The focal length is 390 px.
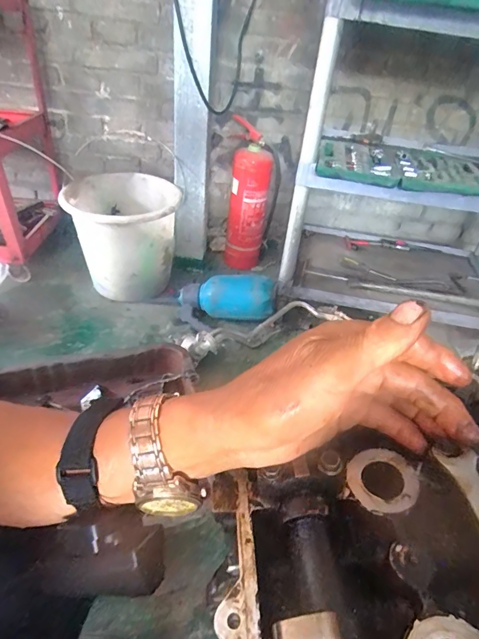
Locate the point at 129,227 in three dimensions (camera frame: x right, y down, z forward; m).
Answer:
(-0.294, -0.245, 1.031)

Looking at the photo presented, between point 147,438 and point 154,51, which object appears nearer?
point 147,438

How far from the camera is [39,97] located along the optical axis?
1.15m

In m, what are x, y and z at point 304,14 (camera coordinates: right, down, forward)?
(0.173, -0.816, 1.034)

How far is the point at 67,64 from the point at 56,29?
0.08 metres

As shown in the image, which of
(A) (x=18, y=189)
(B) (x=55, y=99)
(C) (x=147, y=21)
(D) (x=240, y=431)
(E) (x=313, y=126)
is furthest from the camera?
(A) (x=18, y=189)

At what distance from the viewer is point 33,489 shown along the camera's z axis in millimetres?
239

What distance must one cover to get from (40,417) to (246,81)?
3.808 ft

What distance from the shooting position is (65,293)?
1.22 metres

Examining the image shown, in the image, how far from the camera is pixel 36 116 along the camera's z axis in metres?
1.19

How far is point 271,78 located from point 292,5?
0.17 metres

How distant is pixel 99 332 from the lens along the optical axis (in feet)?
3.51

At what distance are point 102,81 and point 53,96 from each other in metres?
0.16

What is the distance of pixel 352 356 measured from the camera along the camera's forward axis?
0.18m

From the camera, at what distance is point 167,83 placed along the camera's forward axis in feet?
3.65

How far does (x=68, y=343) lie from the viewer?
41.23 inches

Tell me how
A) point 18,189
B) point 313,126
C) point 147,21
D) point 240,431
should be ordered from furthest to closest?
point 18,189 → point 147,21 → point 313,126 → point 240,431

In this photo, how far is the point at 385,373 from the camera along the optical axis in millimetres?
226

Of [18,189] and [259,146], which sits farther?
[18,189]

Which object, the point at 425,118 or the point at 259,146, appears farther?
the point at 425,118

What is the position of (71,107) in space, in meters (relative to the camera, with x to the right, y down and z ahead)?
(-0.512, -0.647, 1.180)

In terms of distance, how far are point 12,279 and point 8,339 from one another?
274mm

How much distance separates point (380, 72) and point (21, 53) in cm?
107.2
